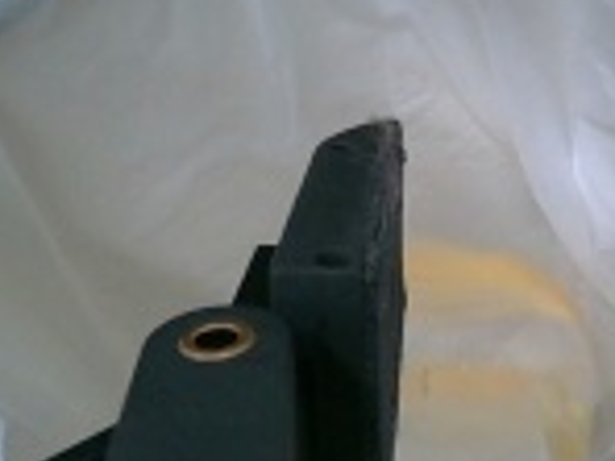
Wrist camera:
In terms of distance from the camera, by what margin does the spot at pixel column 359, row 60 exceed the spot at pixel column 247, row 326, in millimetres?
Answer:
The spot at pixel column 359, row 60 is farther by 221 millimetres.
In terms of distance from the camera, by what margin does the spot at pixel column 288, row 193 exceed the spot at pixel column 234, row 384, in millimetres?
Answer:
The spot at pixel column 288, row 193 is farther by 246 millimetres.
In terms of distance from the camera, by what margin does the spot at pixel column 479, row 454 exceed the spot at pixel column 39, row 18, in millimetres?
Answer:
The spot at pixel column 479, row 454 is farther by 125 millimetres.
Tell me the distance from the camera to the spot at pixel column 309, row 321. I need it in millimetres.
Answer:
79 millimetres or so.
